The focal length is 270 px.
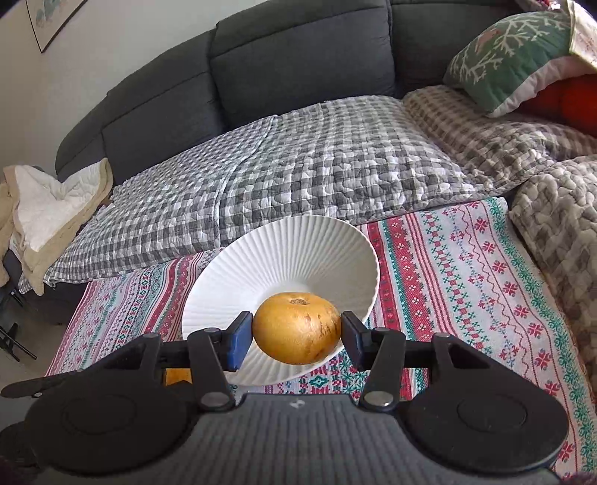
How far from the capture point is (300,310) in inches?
5.10

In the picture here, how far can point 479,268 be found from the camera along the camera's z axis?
0.237 metres

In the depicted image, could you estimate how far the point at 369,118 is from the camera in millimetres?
521

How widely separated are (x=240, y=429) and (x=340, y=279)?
0.768 ft

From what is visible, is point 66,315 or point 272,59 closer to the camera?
point 66,315

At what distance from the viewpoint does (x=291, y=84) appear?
696 millimetres

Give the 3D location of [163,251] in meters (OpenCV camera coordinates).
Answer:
(-0.226, -0.003, 0.439)

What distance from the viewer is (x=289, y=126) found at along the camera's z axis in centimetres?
64.7

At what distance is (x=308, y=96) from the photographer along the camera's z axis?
27.76 inches

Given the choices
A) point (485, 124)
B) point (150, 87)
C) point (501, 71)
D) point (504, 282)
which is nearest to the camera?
point (504, 282)

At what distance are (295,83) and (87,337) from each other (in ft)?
2.645

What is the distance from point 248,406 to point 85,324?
557 millimetres

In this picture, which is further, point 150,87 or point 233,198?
point 150,87

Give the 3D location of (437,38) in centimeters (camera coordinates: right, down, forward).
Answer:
(39.3, -59.6, 51.8)

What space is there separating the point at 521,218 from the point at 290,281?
27.6 centimetres

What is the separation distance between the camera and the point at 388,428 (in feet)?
0.150

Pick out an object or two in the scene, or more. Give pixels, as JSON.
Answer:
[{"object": "cream blanket", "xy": [49, 209]}]

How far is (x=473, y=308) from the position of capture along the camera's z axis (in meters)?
0.212
